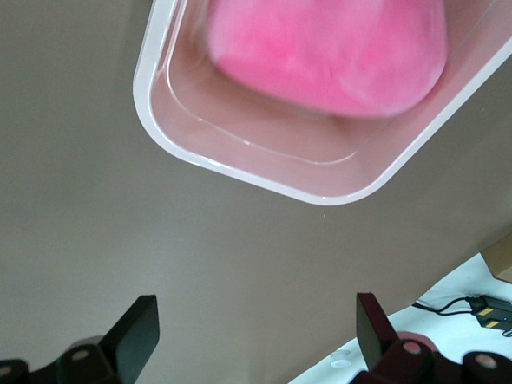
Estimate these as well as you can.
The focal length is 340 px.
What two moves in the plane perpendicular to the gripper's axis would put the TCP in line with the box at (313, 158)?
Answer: The gripper should go 4.9 centimeters right and 5.7 centimeters up.
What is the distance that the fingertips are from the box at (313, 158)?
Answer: The gap is 21.5 centimeters.
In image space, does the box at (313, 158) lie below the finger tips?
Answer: No.
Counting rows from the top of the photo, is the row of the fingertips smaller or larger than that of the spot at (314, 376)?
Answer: The row number is smaller for the fingertips.
